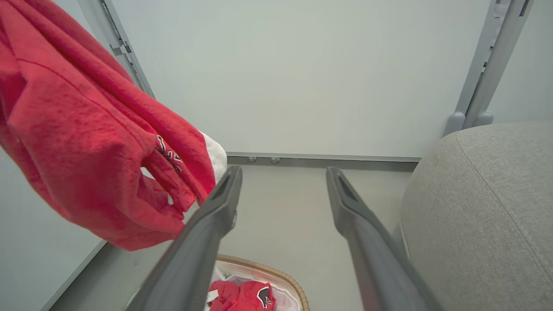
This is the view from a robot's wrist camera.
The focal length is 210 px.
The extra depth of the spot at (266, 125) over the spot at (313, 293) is 9.9 in.
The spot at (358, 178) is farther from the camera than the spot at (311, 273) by 8.9 in.
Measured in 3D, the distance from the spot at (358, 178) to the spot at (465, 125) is 13.1 in.
